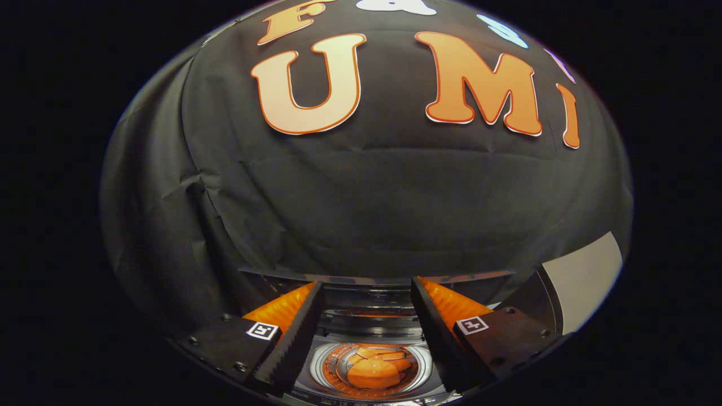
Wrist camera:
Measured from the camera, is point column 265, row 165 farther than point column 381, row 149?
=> yes
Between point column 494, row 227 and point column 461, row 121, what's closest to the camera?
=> point column 461, row 121
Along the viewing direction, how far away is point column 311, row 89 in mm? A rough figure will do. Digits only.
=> 324
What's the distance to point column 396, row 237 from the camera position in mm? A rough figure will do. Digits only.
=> 545
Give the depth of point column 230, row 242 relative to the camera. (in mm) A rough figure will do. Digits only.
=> 529
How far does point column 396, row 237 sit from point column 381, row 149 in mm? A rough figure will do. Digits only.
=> 296
